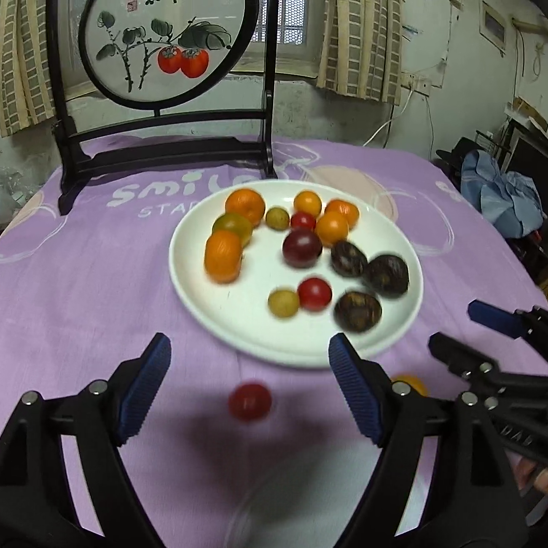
### Which way should a wrist camera swing, left or right, to re-center its view from the red tomato at (315, 294) to the orange fruit at (224, 244)?
left

### Which way do you tap the orange fruit at (224, 244), right or left in this view, to close the gap between it and the red tomato at (315, 294)?
right

